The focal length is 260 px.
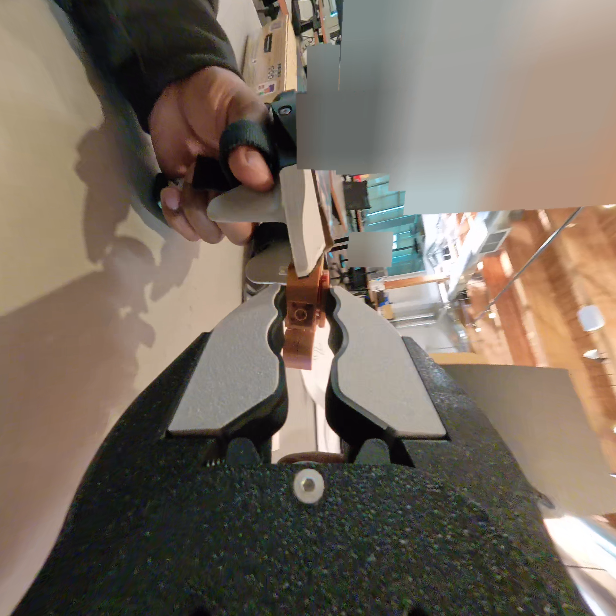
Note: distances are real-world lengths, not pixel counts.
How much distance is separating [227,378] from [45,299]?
0.404ft

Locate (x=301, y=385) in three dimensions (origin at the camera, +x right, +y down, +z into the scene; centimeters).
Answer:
(-1.1, 13.5, 45.2)

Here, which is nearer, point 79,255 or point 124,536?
point 124,536

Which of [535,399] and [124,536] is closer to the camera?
[124,536]

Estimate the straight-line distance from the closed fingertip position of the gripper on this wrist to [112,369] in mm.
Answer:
126

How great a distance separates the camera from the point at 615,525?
10.110 feet

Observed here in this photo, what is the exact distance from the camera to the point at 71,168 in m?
0.149

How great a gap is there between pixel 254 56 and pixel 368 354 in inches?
20.85

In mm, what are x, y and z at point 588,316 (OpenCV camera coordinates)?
(3027, 95, 2792)

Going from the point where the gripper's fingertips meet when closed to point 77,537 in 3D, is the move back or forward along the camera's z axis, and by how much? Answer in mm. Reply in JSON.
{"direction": "back", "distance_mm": 98}

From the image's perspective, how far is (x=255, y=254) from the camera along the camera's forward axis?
0.198m

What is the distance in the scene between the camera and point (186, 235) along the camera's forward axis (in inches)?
7.68

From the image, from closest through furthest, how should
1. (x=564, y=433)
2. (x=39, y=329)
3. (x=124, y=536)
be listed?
(x=124, y=536) < (x=39, y=329) < (x=564, y=433)

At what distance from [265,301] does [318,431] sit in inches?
17.69

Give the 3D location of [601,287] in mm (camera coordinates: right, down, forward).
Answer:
(3164, -219, 2784)

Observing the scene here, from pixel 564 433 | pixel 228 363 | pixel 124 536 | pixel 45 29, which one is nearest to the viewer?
pixel 124 536

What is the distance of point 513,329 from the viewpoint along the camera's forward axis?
15.844 ft

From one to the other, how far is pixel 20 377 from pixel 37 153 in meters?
0.114

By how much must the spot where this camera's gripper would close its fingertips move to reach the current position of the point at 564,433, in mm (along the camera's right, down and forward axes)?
(555, 282, 415)

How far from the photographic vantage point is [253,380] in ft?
0.248

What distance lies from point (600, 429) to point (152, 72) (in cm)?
525.1

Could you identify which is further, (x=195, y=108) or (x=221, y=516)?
(x=195, y=108)

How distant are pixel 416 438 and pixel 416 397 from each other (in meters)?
0.012

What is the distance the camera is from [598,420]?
10.947 ft

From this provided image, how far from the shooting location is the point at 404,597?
3.8 centimetres

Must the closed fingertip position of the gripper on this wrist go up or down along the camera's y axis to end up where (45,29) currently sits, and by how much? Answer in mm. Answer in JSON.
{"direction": "up", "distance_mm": 147}

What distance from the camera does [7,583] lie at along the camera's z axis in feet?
0.343
